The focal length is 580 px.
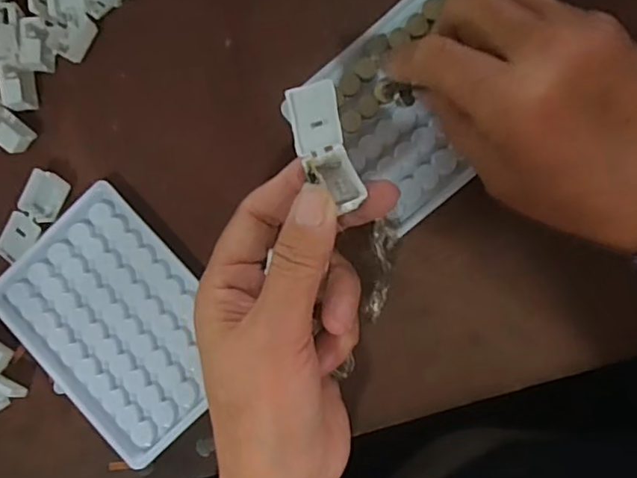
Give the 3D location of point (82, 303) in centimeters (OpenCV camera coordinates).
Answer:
(-13.1, 3.6, 30.7)

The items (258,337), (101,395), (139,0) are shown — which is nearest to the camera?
(258,337)

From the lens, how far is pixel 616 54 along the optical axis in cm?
23.8

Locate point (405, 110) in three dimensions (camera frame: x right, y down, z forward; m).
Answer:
(0.045, -0.067, 0.316)

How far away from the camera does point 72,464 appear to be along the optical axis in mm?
307

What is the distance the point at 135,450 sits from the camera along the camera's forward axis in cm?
29.5

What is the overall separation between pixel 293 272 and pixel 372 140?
117 mm

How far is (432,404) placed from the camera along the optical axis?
303 mm

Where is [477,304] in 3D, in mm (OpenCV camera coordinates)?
(82, 35, 308)

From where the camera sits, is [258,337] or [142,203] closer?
[258,337]

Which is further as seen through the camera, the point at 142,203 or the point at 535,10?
the point at 142,203

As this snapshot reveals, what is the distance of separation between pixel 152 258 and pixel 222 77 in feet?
0.351

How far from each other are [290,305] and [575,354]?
16.4cm

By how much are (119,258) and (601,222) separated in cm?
23.6

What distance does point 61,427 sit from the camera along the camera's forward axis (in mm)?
309

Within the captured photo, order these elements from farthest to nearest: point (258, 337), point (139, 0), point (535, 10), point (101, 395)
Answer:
point (139, 0), point (101, 395), point (535, 10), point (258, 337)

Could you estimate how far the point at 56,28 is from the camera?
1.067 feet

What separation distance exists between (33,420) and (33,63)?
0.202 metres

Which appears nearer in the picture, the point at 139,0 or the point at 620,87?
the point at 620,87

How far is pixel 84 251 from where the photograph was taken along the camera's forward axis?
31.0 centimetres

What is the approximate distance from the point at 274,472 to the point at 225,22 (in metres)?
0.240

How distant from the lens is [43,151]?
1.065 ft

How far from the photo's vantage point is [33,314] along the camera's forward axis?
12.05 inches
